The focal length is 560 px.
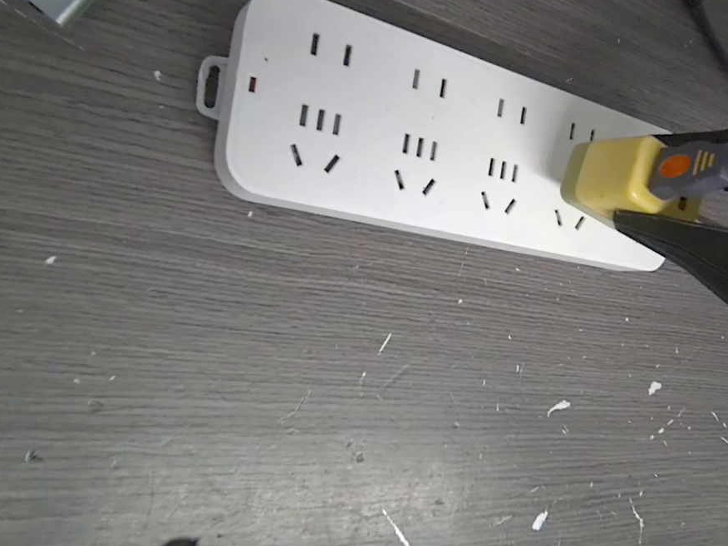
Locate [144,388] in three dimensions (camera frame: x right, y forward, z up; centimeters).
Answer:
(-8.0, 23.0, -4.1)

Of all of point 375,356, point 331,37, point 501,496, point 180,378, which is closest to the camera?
point 331,37

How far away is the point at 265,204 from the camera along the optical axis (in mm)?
224

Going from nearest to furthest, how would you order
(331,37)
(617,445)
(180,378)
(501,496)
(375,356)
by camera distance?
(331,37) < (180,378) < (375,356) < (501,496) < (617,445)

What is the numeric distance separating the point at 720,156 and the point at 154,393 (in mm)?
224

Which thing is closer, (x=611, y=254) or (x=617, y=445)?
(x=611, y=254)

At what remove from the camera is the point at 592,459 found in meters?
0.310

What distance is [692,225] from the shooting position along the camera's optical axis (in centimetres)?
19.0

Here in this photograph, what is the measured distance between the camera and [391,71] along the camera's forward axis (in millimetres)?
220

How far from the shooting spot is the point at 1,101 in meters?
0.208

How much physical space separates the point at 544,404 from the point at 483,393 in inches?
1.63

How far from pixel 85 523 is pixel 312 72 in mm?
177

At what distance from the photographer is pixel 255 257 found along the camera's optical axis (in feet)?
0.783

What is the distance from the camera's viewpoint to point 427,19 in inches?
9.91

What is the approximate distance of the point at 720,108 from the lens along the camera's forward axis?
0.321m

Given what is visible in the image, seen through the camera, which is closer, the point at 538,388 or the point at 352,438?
the point at 352,438

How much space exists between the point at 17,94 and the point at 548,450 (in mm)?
277

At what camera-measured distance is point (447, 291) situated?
0.269 meters

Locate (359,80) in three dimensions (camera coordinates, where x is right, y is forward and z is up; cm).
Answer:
(0.1, 21.6, 7.0)

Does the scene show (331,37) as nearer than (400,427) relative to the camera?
Yes

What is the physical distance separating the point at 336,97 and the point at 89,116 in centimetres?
8.6

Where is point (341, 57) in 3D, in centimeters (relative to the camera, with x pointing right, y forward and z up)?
(-0.6, 21.4, 7.7)
